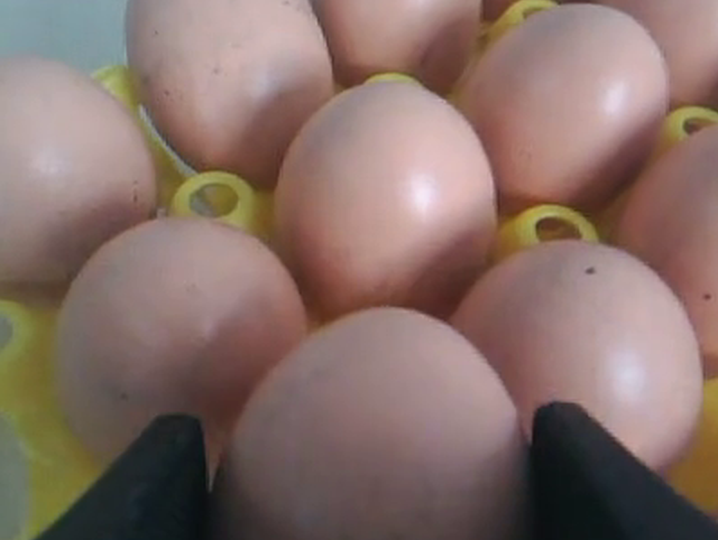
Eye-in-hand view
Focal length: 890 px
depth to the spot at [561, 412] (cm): 11.4
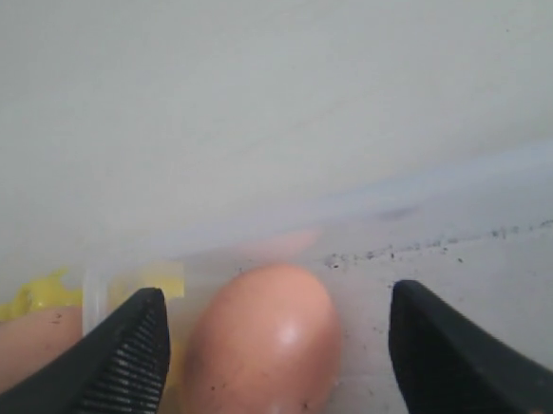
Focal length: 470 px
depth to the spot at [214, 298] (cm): 14.2
